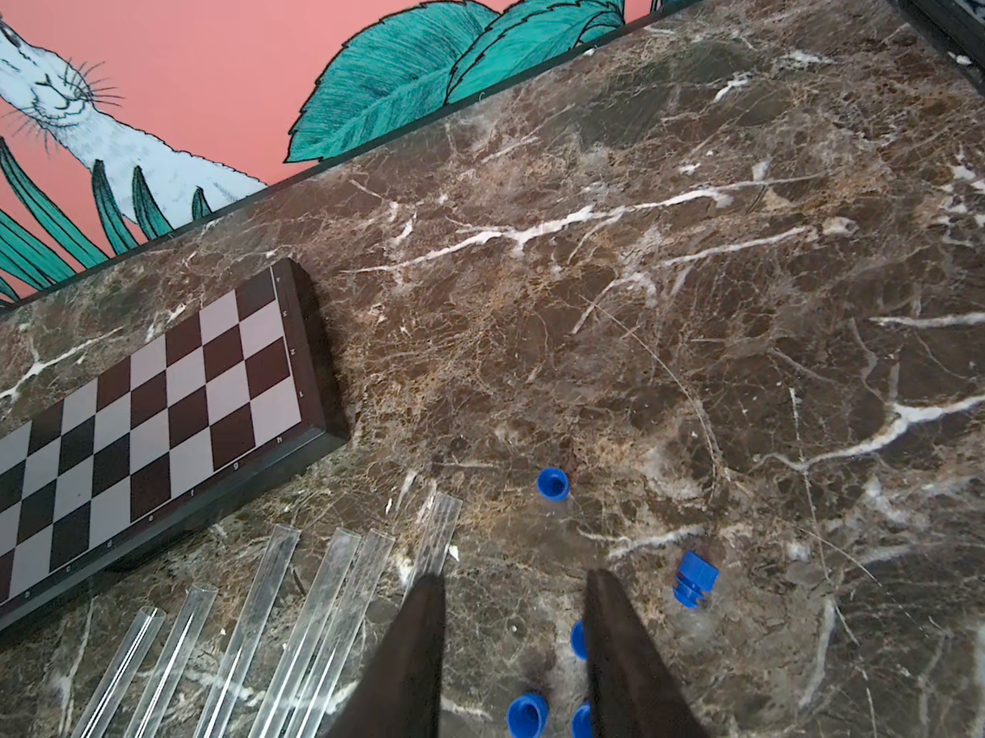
In gripper coordinates, how is the test tube seen at (145, 626) offset from the fingertips?
a) left: 23.0 cm / up: 20.8 cm / forward: 12.6 cm
b) right: 23.0 cm / up: 20.8 cm / forward: 12.6 cm
c) right: 23.0 cm / down: 20.8 cm / forward: 12.6 cm
d) left: 23.0 cm / down: 20.8 cm / forward: 12.6 cm
d) left: 23.0 cm / down: 20.8 cm / forward: 12.6 cm

How far left or right should I steer the arm to line up with the chessboard seen at (212, 415)?
a) left: 19.9 cm
b) right: 19.9 cm
a) left: 19.9 cm

does the blue stopper seen at (696, 575) fall within 30 cm of gripper tips
a) No
b) Yes
b) Yes

After a 10 cm push forward along its pointing axis, is the end effector still shy of the chessboard seen at (212, 415)?
a) Yes
b) No
a) Yes

